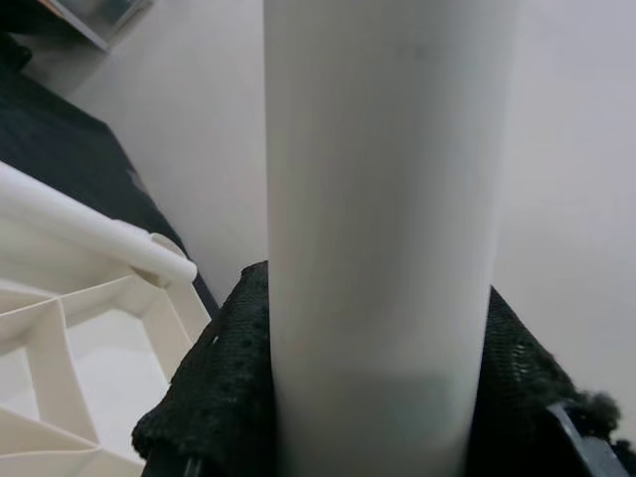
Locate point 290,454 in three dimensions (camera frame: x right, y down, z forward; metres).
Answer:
(-0.004, 0.033, 0.062)

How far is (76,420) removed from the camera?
20.7cm

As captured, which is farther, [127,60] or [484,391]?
[127,60]

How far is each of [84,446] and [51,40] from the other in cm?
87.0

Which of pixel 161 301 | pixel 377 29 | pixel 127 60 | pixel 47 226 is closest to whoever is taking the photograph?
pixel 377 29

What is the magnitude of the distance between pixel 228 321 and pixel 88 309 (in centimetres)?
26.6

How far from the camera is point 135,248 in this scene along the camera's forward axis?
321 millimetres

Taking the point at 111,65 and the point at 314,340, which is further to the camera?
the point at 111,65

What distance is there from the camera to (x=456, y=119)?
2.17 inches

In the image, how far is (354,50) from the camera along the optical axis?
0.05 m

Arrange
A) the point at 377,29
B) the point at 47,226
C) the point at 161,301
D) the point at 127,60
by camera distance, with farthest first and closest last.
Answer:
the point at 127,60
the point at 161,301
the point at 47,226
the point at 377,29

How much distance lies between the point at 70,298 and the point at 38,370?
4.7cm

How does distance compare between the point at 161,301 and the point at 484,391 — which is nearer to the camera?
the point at 484,391

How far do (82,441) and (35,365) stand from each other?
61 mm

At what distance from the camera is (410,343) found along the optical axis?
2.09 inches

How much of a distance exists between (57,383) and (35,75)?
0.83 m

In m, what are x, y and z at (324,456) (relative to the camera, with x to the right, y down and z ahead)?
(0.001, 0.031, 0.059)

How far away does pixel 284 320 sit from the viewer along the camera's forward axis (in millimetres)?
57

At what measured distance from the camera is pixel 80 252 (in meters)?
0.29

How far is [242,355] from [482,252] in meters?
0.04

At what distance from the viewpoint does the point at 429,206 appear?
0.05 meters

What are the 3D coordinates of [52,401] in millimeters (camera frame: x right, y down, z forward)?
(-139, 84, 211)

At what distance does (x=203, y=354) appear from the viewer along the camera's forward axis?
0.06 meters
